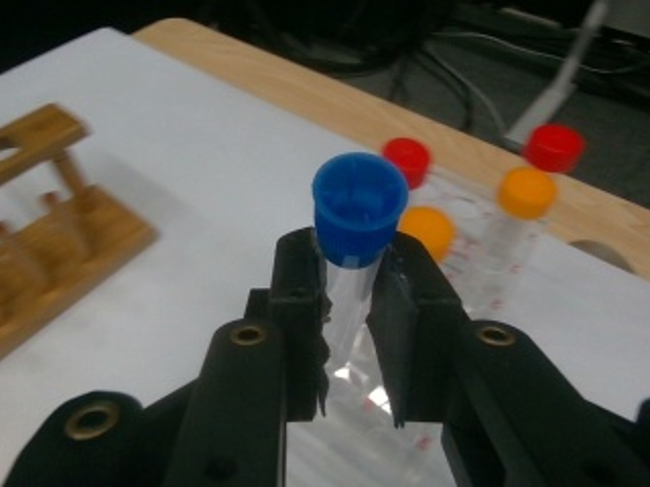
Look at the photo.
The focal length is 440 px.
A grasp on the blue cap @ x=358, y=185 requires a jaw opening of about 1.3 centimeters.
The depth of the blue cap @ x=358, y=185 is 6.7 centimeters.
